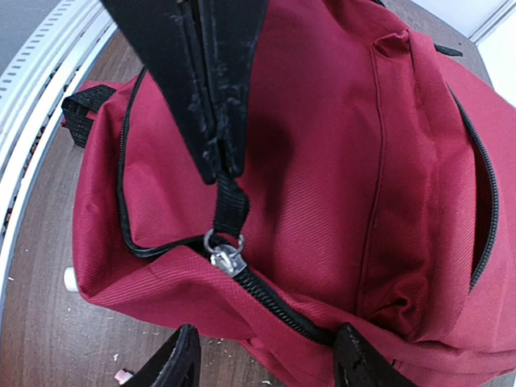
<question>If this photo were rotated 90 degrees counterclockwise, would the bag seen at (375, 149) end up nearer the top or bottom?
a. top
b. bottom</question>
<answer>a</answer>
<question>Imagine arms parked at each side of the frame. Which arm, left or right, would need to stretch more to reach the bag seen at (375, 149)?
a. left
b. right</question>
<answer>a</answer>
